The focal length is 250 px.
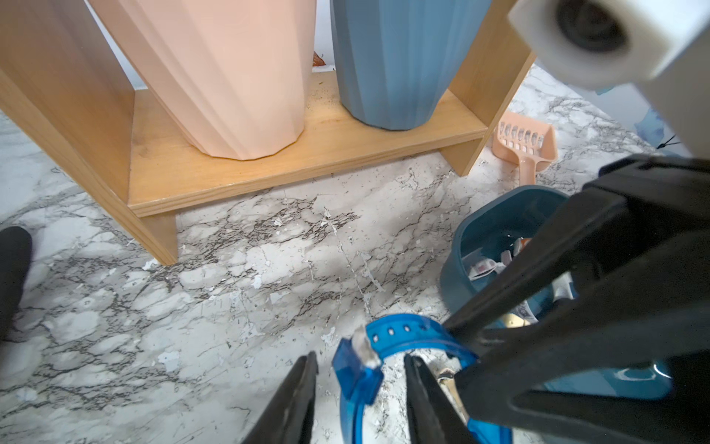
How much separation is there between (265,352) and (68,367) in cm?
14.3

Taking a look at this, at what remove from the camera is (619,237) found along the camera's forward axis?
2.91 inches

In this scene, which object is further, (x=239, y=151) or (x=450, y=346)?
(x=239, y=151)

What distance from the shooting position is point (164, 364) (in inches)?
7.64

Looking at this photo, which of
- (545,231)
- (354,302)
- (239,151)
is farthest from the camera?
(354,302)

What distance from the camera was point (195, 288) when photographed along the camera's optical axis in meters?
0.227

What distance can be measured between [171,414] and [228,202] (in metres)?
0.183

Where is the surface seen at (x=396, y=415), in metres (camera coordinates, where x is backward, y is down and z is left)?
(-0.192, 0.137, -0.030)

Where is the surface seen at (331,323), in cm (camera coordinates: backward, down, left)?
(-22.3, 8.2, 2.4)

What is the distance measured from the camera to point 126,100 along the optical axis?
21.9 centimetres

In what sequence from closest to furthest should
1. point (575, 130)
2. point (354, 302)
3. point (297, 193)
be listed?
point (354, 302), point (297, 193), point (575, 130)

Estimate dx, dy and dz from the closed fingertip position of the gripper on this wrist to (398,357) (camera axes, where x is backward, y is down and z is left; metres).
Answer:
(-0.119, 0.055, -0.034)

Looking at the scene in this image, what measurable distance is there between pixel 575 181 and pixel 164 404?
52.4 centimetres

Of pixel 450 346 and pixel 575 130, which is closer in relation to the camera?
pixel 450 346

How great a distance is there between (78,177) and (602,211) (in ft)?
0.829

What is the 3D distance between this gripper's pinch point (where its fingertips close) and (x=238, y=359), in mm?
152

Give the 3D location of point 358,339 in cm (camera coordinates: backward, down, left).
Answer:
(-8.7, 3.7, 0.0)

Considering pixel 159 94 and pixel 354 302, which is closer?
pixel 159 94

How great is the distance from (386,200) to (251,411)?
0.230 m

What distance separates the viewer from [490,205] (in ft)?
0.749

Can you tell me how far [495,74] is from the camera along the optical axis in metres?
0.253

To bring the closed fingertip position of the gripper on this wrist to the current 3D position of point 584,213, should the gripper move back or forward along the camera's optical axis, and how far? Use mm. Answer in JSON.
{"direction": "back", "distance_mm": 17}

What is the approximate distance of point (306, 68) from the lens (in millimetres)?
184

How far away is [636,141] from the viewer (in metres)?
0.435

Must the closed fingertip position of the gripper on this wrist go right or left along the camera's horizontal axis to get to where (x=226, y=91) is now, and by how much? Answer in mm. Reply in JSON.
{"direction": "left", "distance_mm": 81}

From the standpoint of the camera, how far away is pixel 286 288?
23.6 centimetres

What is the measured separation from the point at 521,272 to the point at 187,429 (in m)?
0.231
